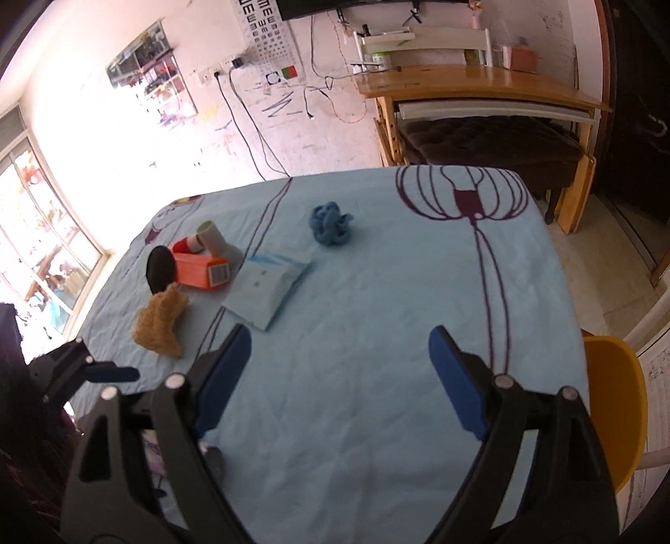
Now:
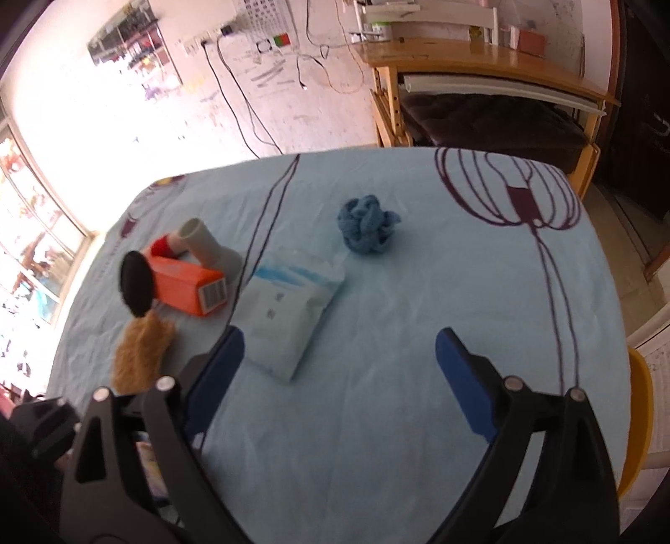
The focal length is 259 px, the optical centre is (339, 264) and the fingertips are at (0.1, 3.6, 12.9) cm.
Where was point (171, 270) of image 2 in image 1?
[189, 259]
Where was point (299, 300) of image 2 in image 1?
[277, 274]
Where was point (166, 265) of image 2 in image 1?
[185, 256]
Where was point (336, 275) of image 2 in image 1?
[305, 259]
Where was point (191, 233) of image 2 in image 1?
[205, 230]
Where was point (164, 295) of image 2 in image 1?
[182, 277]
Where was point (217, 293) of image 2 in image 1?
[221, 274]
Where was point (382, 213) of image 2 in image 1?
[341, 215]
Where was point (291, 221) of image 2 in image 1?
[279, 226]
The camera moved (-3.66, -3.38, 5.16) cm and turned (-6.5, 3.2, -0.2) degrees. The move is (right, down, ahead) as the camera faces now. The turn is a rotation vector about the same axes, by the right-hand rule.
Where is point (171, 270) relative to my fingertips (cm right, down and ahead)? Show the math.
In image 1: (189, 259)
Lens distortion: noticeable, but triangulation still works here
Without the rotation = (189, 259) rotated by (6.5, -3.2, 0.2) degrees = (168, 228)
Disparity in y = 228 - 270 = -42 px
Pixels from centre = 228 - 264 = -36 px
Depth = (focal length × move down - pixels from centre × move ahead) / disparity = (259 × (-3.38) - (-36) × 5.16) / (-42) = (-875.42 - (-185.76)) / (-42) = -689.66 / (-42) = 16.4 cm
Right of the camera ≈ -12.6 cm
Down from the camera ≈ 0.5 cm
Offset = (right, down, depth) - fingertips = (-12.6, 0.5, 16.4) - (0.1, 3.6, 12.9) = (-12.7, -3.1, 3.5) cm
Between the fingers? no
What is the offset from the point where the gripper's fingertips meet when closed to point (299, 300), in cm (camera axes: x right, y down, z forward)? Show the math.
In image 1: (277, 274)
Lens distortion: small
Without the rotation = (277, 274) rotated by (6.5, -3.2, 0.2) degrees = (261, 244)
Disparity in y = 244 - 300 = -56 px
Pixels from centre = 244 - 264 = -20 px
Depth = (focal length × move down - pixels from centre × move ahead) / disparity = (259 × (-3.38) - (-20) × 5.16) / (-56) = (-875.42 - (-103.2)) / (-56) = -772.22 / (-56) = 13.8 cm
Right of the camera = (x - centre x) × depth / focal length = (299 - 339) × 13.8 / 259 = -2.1 cm
Down from the camera = (y - centre y) × depth / focal length = (300 - 264) × 13.8 / 259 = 1.9 cm
Offset = (right, down, depth) - fingertips = (-2.1, 1.9, 13.8) - (0.1, 3.6, 12.9) = (-2.2, -1.7, 0.9) cm
Between the fingers? maybe
